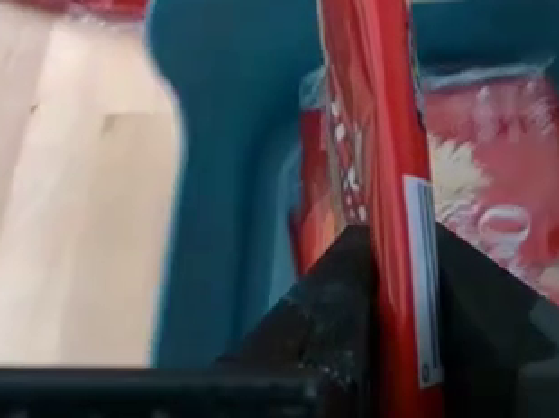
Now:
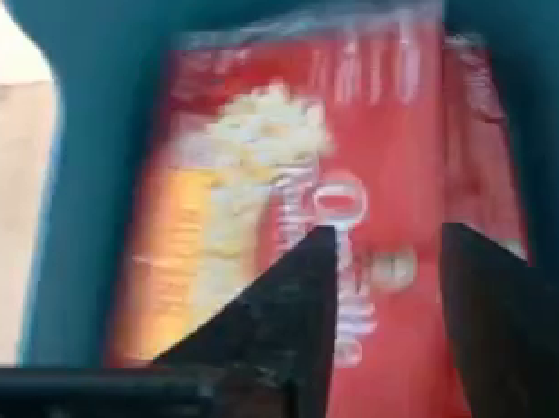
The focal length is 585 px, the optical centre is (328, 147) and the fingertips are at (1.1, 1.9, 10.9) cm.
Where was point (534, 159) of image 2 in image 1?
out of view
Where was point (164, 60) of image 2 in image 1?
[285, 101]
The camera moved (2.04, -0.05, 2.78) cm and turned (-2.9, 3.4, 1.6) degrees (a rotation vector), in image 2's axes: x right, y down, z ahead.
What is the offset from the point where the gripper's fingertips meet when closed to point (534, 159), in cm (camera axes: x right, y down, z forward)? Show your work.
In image 1: out of view, so can't triangulate
Depth ~ 22.0 cm
Right of the camera = (x - centre x) * depth / focal length = (534 - 328) * 22.0 / 585 = 7.7 cm
Down from the camera = (y - centre y) * depth / focal length = (159 - 147) * 22.0 / 585 = 0.5 cm
From the fingertips = (right, down, depth) - fingertips = (7.7, 0.5, 22.0) - (1.1, 1.9, 10.9) = (6.6, -1.4, 11.1) cm
If I closed now, would that point be between the fingertips? no
